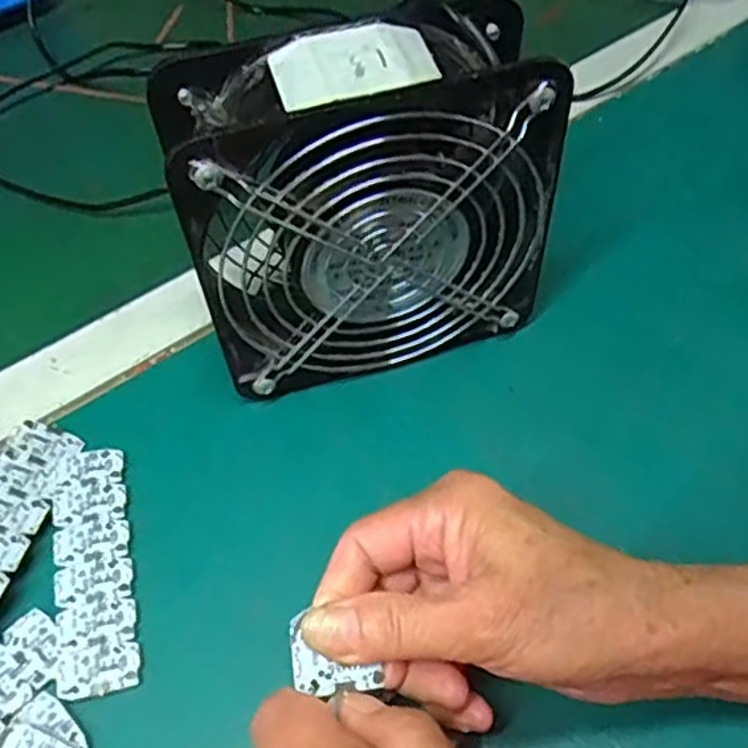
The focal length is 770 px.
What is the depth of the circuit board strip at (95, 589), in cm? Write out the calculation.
Edges: (94, 450), (99, 696)
Real size ≈ 10.2 cm
Apparent size = √((99 − 94)² + (696 − 450)²) = 246 px
Depth = focal length × real size / apparent size = 770 × 10.2 / 246 = 31.9 cm
